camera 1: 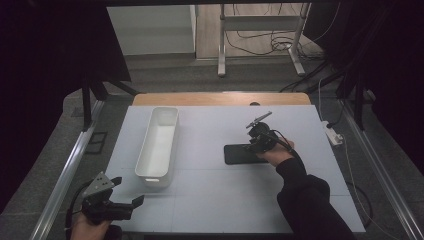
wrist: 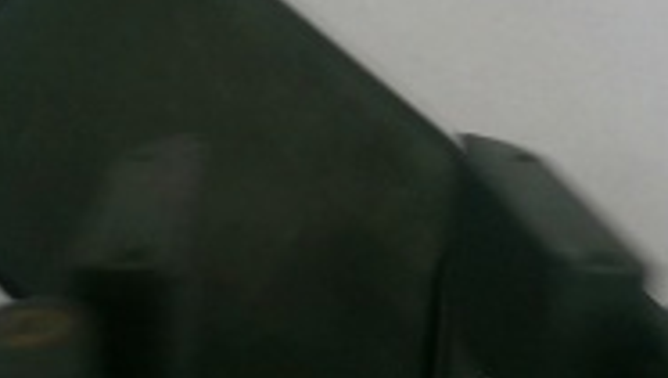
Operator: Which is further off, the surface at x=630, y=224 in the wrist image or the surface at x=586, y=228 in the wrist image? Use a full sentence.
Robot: Seen from the camera, of the surface at x=630, y=224 in the wrist image and the surface at x=586, y=228 in the wrist image the further one is the surface at x=630, y=224 in the wrist image.
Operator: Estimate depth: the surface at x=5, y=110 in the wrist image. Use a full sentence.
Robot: Relative to the camera, the surface at x=5, y=110 in the wrist image sits at a depth of 14 cm.
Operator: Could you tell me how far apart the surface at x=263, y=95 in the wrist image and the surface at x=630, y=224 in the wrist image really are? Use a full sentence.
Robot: The distance separating the surface at x=263, y=95 in the wrist image and the surface at x=630, y=224 in the wrist image is roughly 8 cm.
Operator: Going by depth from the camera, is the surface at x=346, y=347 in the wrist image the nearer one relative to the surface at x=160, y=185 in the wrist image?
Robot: No.
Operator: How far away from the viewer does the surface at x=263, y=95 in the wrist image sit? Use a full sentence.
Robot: The picture puts the surface at x=263, y=95 in the wrist image at a depth of 15 cm.
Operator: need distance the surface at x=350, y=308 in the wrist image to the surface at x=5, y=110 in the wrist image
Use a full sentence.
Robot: The surface at x=5, y=110 in the wrist image lies at a distance from the surface at x=350, y=308 in the wrist image of about 7 cm.
